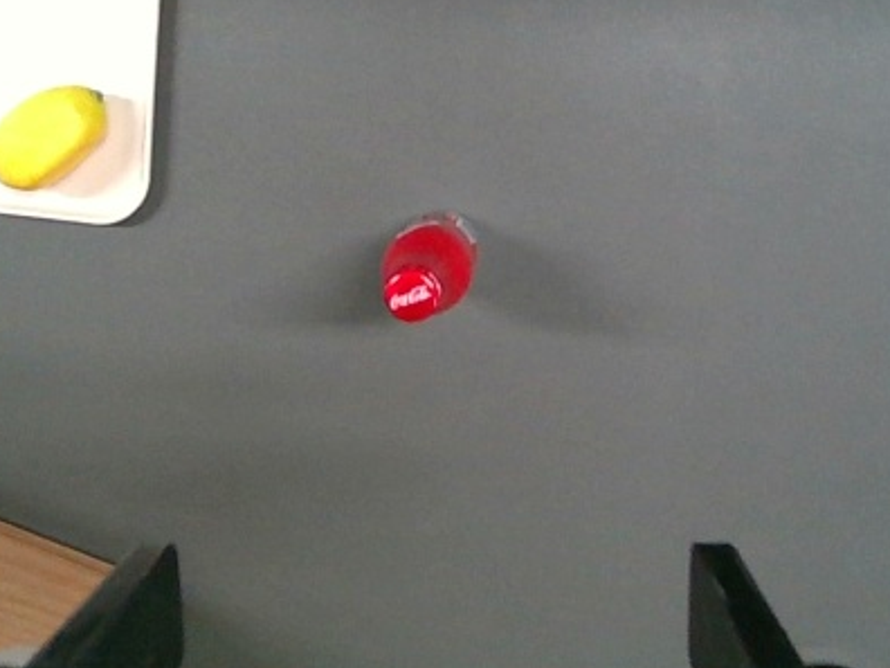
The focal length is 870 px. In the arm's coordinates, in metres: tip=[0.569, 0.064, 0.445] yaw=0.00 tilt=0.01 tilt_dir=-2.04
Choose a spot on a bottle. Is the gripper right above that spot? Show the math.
Bottle: at (428, 271)
Spot straight below the gripper: (467, 278)
Error right in the image ≈ -0.018 m
Error up in the image ≈ 0.013 m
Image right, in the arm's axes = (cos(yaw), sin(yaw)) = (cos(0.00), sin(0.00)) = (1.000, 0.000)
Image up, in the arm's axes = (-sin(yaw), cos(yaw)) = (0.000, 1.000)
Move = error right × image right + error up × image up = -0.018 × (1.000, 0.000) + 0.013 × (0.000, 1.000) = (-0.018, 0.013) m
New position = tip + move = (0.569, 0.064) + (-0.018, 0.013) = (0.551, 0.077) m
Length of the move = √((-0.018)² + 0.013²) = 0.022 m
Lined up (within 0.02 m)? 0.022 ≥ 0.02, so no
